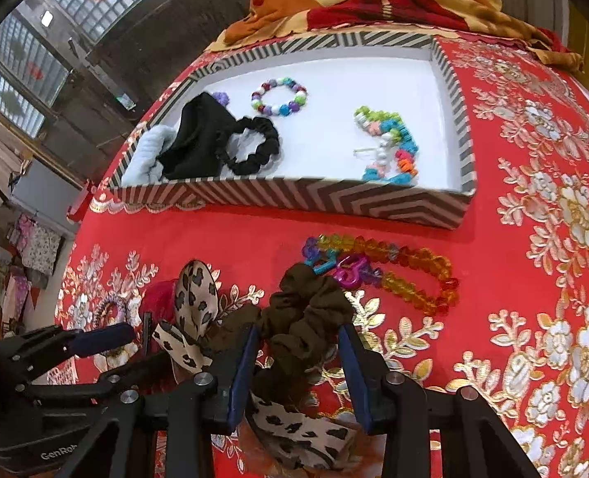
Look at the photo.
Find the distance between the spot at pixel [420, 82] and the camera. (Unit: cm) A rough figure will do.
19

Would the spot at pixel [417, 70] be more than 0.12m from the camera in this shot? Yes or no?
Yes

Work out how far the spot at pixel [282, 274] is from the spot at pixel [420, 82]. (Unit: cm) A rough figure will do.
22

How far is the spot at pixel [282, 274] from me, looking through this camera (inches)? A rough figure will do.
6

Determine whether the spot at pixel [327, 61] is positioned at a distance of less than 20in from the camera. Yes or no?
Yes

